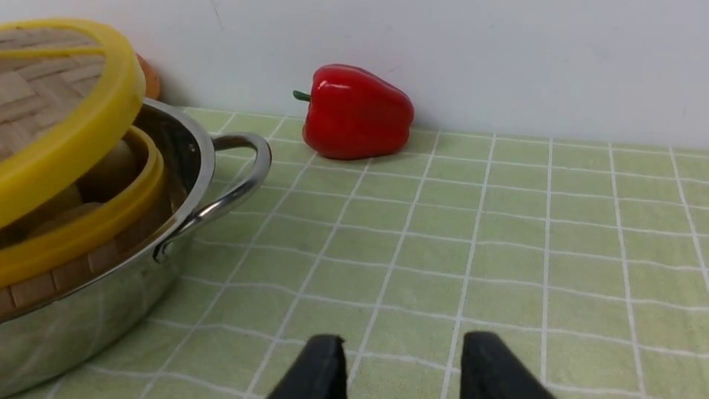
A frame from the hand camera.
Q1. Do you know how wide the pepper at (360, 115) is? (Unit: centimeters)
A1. From the image, the width of the pepper at (360, 115) is estimated at 8.7 cm.

